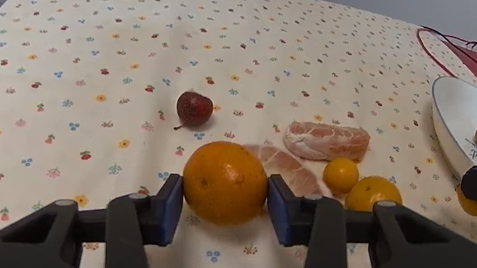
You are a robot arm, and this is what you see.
Query: With the gripper fingers opening to 1.7 centimeters, is the yellow fruit at pixel [225, 180] narrow enough to fit between them? Answer in JSON.
Result: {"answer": false}
Query: For horizontal centring in the photo, must the small orange fruit at pixel [340, 176] travel left or right? Answer in JSON.
Result: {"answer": "left"}
Query: Which is it for the red fruit at pixel [194, 109] to reach the yellow fruit at pixel [225, 180]: farther from the camera, or closer to it? Answer in JSON.
Result: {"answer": "closer"}
Query: In the wrist camera image, does the white plate at pixel [460, 107] need to be moved right or left to be at the small orange fruit at pixel [340, 176]? Answer in JSON.
Result: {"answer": "left"}
Query: The white plate at pixel [460, 107] doesn't move, so does the yellow fruit at pixel [225, 180] have to travel farther from the camera or closer to the camera to get to it? Answer in JSON.
Result: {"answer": "farther"}
Query: To get the yellow fruit at pixel [225, 180] over to the small orange fruit at pixel [340, 176], would it have to move closer to the camera or farther from the camera? Answer in JSON.
Result: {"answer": "farther"}
Query: Imagine someone sliding the yellow fruit at pixel [225, 180] over to the white plate at pixel [460, 107]. Right or left, in the image? Answer in JSON.
Result: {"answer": "right"}
